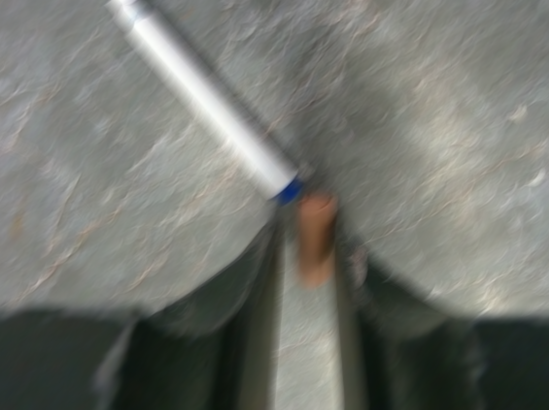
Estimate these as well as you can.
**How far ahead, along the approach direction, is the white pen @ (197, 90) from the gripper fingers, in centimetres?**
2.2 cm.

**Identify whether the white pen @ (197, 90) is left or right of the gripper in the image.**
Left.

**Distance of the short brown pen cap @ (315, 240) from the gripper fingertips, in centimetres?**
0.9 cm.

